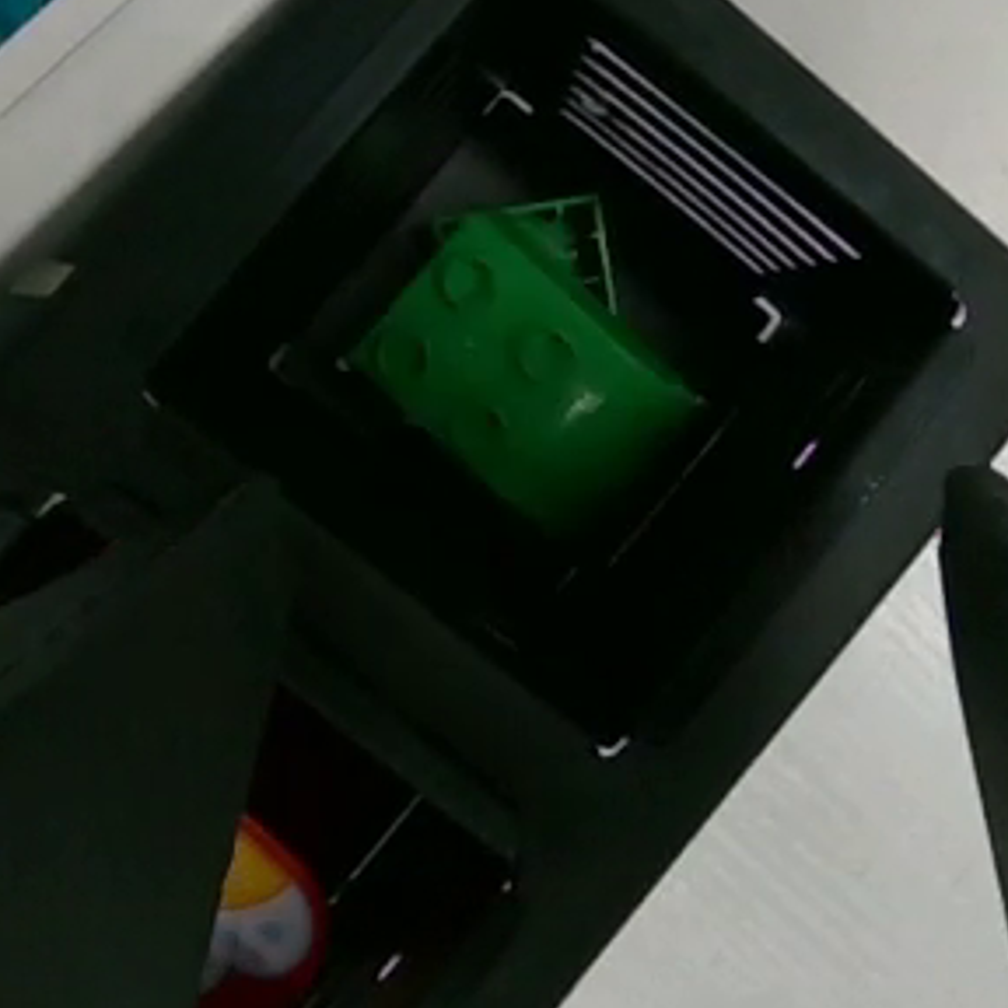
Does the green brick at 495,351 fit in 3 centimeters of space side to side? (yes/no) No.
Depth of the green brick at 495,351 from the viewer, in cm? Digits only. 24.9
